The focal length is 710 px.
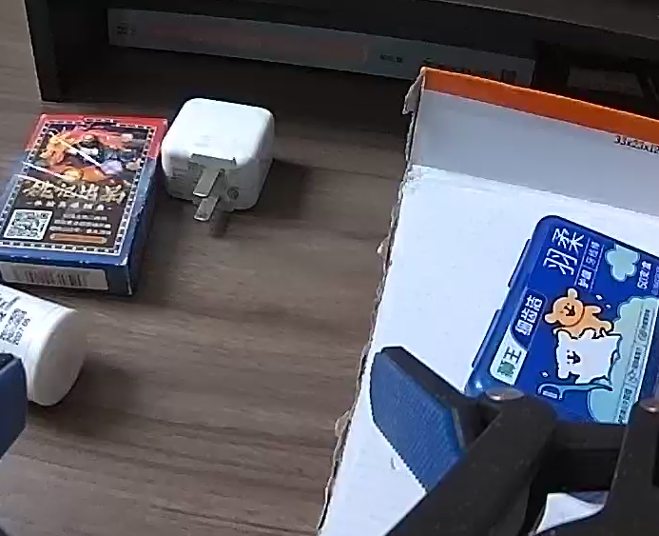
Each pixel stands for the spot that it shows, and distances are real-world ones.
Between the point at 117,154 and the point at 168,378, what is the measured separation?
4.06 inches

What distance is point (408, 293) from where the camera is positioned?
26.8 centimetres

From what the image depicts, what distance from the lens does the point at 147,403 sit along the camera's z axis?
0.23 meters

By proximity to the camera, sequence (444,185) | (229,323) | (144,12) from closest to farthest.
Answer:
(229,323), (444,185), (144,12)

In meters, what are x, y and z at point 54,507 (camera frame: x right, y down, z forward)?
(-0.080, 0.074, 0.194)

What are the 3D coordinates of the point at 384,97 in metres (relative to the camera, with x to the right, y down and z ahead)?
(0.030, -0.088, 0.365)

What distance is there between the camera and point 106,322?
0.25 m

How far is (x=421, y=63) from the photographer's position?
0.37 meters

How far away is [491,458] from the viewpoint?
0.08m

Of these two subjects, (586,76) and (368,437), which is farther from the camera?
(586,76)

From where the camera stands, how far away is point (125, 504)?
7.85 inches

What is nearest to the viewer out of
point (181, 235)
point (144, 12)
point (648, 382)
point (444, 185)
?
point (648, 382)

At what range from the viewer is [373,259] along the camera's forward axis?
11.12 inches

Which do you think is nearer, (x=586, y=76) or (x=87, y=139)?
(x=87, y=139)

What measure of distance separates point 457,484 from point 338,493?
14.1cm

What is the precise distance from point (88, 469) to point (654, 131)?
0.853 feet

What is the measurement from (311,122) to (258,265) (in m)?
0.10

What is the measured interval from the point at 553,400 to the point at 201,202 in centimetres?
16.1

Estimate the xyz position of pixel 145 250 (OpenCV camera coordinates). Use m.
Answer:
(-0.072, -0.006, 0.273)

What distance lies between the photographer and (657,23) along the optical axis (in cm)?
29.7

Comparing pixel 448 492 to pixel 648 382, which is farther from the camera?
pixel 648 382

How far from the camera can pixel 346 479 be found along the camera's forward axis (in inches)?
8.40

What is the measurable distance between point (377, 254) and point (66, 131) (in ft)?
0.47
